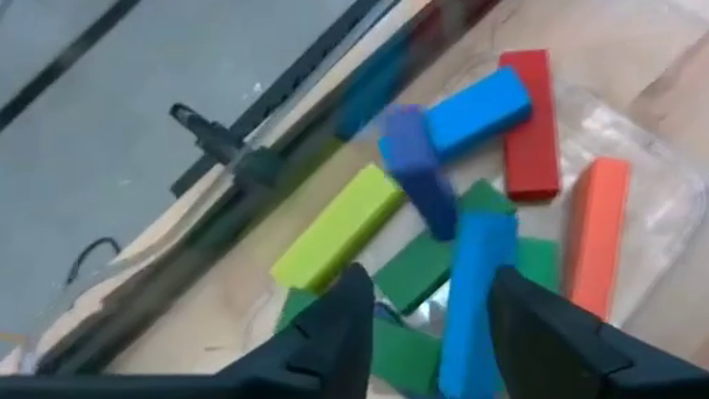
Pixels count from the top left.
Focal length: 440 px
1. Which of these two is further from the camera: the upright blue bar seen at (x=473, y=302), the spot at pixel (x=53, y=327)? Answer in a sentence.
The spot at pixel (x=53, y=327) lies farther out.
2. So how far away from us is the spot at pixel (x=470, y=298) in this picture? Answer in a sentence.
Its depth is about 172 millimeters.
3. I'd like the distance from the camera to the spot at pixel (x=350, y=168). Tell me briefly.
249 millimeters or so.
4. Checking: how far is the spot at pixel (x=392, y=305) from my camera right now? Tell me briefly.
Roughly 211 millimeters from the viewpoint.
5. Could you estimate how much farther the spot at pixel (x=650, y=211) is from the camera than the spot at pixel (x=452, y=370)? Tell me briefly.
Around 36 millimeters deeper.
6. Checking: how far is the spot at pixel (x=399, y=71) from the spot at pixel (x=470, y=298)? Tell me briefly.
Around 138 millimeters, point to point.
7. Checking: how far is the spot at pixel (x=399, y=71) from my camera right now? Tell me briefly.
250 millimeters from the camera.
